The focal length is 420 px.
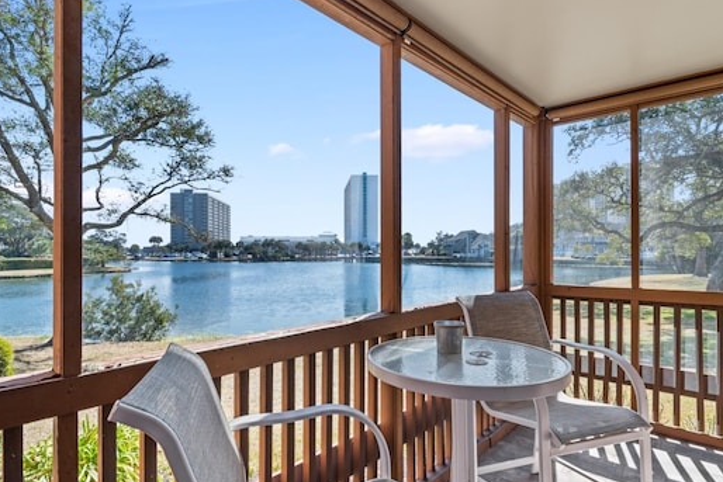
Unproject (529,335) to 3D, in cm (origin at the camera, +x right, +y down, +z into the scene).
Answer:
(95, 54, 239)

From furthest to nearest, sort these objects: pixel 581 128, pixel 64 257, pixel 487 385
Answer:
pixel 581 128, pixel 487 385, pixel 64 257

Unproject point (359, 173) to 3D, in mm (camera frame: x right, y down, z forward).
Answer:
(-15, -372, 2318)

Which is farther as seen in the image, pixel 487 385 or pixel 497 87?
pixel 497 87

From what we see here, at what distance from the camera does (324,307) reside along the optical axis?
6.39 ft

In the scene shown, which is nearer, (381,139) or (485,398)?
(485,398)

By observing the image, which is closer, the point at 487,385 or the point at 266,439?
the point at 487,385

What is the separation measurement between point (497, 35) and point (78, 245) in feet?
7.62

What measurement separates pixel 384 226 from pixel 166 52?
122cm

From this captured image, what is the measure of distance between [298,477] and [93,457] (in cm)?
83

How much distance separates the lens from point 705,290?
298 centimetres

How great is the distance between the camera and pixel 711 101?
3001 millimetres

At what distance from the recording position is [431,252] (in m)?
2.57

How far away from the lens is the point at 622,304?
10.7ft

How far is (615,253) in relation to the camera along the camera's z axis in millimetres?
3339

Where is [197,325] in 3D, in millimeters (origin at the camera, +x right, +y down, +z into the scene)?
(-611, 315, 1519)

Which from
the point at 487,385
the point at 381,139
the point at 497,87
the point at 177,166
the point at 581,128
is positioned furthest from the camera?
the point at 581,128

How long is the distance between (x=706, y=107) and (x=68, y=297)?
3.87 meters

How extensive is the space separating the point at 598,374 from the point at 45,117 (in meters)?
3.80

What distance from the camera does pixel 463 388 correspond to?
127 centimetres

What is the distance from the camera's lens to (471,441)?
5.78 ft

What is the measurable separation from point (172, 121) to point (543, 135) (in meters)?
3.07

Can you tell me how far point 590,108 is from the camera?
339cm
